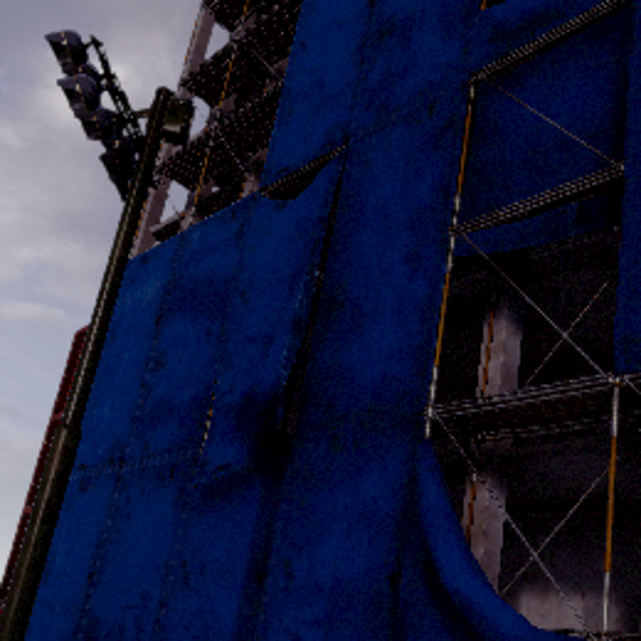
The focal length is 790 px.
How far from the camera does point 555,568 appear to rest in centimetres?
1776

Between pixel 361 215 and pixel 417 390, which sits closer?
pixel 417 390

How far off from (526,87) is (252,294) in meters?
8.55

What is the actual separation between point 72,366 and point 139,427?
13519 mm

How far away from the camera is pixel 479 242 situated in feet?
52.7

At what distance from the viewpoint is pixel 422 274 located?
16.5 metres

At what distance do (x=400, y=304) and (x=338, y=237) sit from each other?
139 inches

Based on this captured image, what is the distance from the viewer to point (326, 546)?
15426 mm

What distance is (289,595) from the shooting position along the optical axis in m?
15.7

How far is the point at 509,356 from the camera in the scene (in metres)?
16.4

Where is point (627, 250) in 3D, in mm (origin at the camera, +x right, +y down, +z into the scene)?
(5084, -1153, 12658)

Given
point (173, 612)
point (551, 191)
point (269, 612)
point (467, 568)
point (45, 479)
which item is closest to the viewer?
point (45, 479)

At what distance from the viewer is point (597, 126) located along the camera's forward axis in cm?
1506

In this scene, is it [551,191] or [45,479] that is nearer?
[45,479]

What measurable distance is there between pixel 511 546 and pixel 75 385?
12124mm

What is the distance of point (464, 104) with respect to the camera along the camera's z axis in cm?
1782

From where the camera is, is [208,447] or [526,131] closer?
[526,131]

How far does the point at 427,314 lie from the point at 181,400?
9282mm

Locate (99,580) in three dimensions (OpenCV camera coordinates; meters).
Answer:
(-5.98, 7.23, 22.09)

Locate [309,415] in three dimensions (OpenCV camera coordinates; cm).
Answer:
(-18, 216, 1764)

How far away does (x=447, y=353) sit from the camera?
20.9 m

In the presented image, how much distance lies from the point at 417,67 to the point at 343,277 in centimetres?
557

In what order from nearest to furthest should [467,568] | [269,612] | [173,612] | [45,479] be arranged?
1. [45,479]
2. [467,568]
3. [269,612]
4. [173,612]
